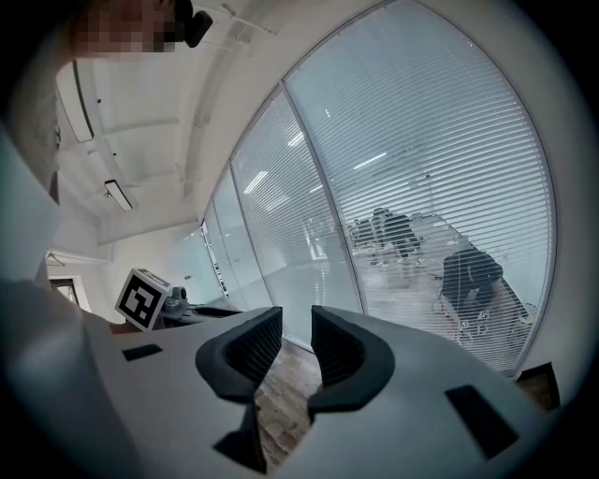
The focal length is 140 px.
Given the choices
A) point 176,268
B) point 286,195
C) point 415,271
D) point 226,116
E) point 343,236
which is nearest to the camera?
point 415,271

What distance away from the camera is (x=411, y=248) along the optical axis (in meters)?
0.571

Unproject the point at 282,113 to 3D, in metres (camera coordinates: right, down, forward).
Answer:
(-0.128, -0.939, 0.881)

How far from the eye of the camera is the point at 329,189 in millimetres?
795

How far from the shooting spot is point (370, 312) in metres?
0.781

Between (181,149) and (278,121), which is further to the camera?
(181,149)

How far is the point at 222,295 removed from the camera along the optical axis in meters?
3.805

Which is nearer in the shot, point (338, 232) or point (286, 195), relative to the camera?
point (338, 232)

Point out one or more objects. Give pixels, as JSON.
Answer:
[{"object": "ceiling", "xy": [215, 84]}]

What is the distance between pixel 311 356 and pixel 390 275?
1.292m

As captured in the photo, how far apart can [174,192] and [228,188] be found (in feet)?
9.866

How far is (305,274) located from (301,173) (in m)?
0.759

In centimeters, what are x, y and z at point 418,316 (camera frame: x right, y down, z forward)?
(65.8, 44.4, 57.3)

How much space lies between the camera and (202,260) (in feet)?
12.068

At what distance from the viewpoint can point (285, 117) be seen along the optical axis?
86.9 centimetres

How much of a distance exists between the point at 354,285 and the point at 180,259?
4425 mm

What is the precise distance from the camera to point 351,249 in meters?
0.792

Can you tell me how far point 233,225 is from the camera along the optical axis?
1910 mm
